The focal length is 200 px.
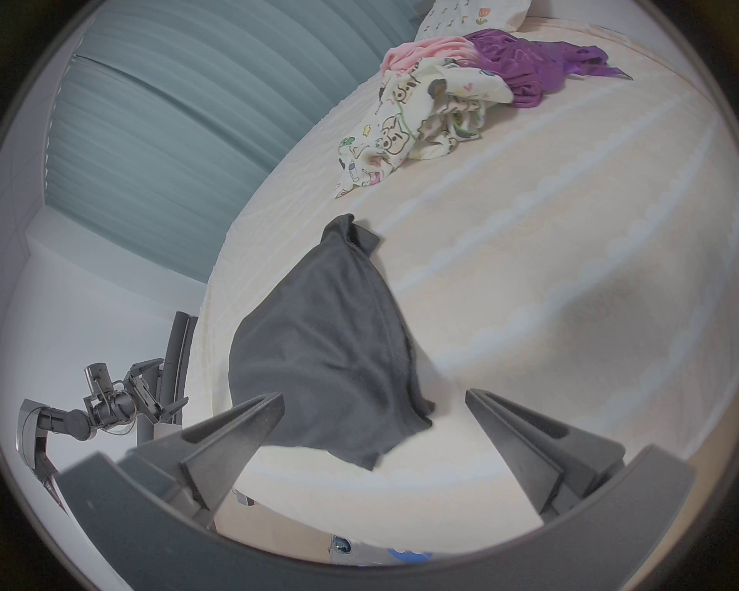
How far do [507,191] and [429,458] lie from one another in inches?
8.53

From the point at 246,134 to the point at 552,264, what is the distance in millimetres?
1739

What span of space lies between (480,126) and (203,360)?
89.3 centimetres

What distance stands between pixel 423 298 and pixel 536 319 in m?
0.08

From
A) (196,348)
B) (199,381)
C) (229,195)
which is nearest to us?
(199,381)

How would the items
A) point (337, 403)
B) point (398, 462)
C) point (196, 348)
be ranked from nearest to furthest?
point (398, 462) < point (337, 403) < point (196, 348)

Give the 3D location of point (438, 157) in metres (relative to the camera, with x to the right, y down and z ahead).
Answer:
(0.083, -0.165, 0.203)

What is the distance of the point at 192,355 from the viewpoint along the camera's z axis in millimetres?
711

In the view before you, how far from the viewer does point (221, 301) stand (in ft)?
1.95

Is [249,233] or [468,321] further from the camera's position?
[249,233]

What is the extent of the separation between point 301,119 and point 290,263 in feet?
4.54

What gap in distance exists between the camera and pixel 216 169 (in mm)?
1148

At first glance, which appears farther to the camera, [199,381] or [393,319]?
[199,381]

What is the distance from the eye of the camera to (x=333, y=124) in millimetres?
591

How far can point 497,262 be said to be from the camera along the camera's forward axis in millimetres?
130

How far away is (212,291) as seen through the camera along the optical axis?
819mm

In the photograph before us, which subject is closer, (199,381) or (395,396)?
(395,396)

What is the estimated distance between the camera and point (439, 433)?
11.4 centimetres

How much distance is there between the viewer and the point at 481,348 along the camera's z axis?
0.391 ft

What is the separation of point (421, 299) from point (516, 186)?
13.1 centimetres

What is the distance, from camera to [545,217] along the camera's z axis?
0.11m

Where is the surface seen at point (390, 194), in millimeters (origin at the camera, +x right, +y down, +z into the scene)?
(27, -124, 229)

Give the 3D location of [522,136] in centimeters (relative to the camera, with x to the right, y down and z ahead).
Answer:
(16.1, -16.6, 14.0)
